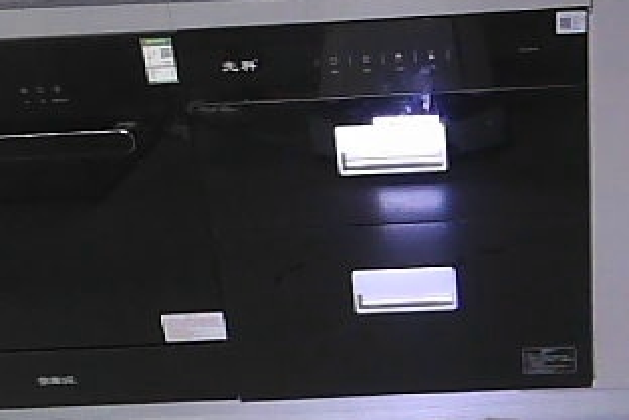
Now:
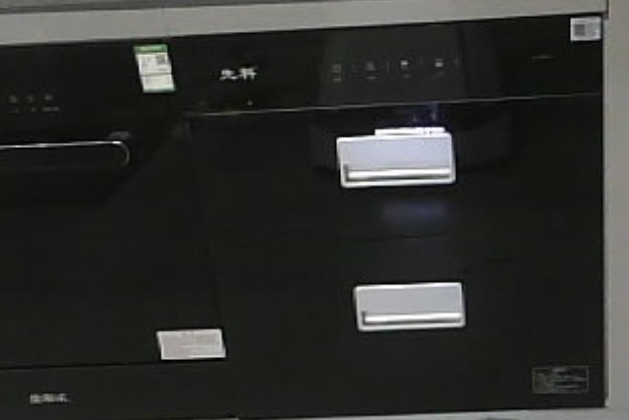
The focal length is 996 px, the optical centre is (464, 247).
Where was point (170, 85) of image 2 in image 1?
[174, 77]
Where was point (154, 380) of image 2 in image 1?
[158, 362]
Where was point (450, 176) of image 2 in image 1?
[443, 164]
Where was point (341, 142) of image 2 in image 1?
[339, 131]
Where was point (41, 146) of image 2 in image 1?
[50, 135]
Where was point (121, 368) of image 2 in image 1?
[127, 351]
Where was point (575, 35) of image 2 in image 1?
[561, 28]
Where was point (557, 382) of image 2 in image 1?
[545, 363]
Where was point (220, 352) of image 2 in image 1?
[222, 334]
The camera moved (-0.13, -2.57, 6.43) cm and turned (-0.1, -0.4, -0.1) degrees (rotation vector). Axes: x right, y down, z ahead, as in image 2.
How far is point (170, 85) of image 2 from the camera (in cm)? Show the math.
In image 1: (174, 77)
Lens distortion: small
Without the rotation = (174, 77) rotated by (0.1, 0.4, 0.1) degrees = (182, 75)
Shift in x = 182 - 170 = 12 px
Pixels from centre = 182 - 464 = -282 px
Depth = (focal length * move right - pixels from centre * move ahead) / shift = (996 * (-0.13) - (-282) * 6.43) / 12 = (-129.48 - (-1813.26)) / 12 = 1683.78 / 12 = 140.3 cm
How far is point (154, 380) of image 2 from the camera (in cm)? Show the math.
In image 1: (158, 362)
Lens distortion: small
Without the rotation = (158, 362) rotated by (0.1, 0.4, 0.1) degrees = (165, 359)
Shift in y = 359 - 380 = -21 px
Pixels from centre = 359 - 247 = 112 px
Depth = (focal length * move down - pixels from centre * move ahead) / shift = (996 * (-2.57) - 112 * 6.43) / (-21) = (-2559.72 - 720.16) / (-21) = -3279.88 / (-21) = 156.2 cm
